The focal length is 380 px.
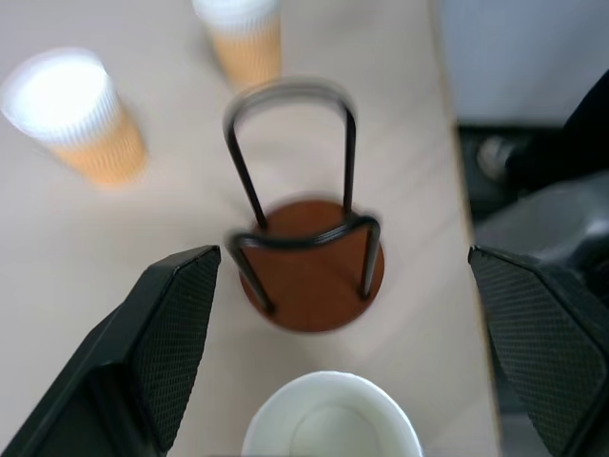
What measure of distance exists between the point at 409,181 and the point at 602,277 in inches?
8.04

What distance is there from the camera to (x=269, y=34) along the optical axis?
30.6 cm

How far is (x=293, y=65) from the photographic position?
361 millimetres

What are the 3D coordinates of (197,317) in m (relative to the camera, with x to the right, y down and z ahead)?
(-0.025, 0.020, 0.087)

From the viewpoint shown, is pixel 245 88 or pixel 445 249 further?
pixel 245 88

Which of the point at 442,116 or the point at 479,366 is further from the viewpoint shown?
the point at 442,116

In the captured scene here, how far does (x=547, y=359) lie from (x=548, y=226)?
0.366m

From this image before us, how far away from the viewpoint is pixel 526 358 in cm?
7.9

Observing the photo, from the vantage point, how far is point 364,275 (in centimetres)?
22.0

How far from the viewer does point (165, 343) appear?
6.9 centimetres

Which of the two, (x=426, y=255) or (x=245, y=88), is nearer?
(x=426, y=255)

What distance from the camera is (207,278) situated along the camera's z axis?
9.6 centimetres

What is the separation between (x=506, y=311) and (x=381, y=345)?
0.165m

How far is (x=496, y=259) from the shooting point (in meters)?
0.093

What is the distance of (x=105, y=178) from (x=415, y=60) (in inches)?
11.65

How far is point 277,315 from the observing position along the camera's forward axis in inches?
9.76

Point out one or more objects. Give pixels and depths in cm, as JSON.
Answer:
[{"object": "holder", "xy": [310, 276], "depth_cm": 25.8}]

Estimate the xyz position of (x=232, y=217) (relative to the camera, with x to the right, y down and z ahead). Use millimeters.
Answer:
(-56, -10, 291)
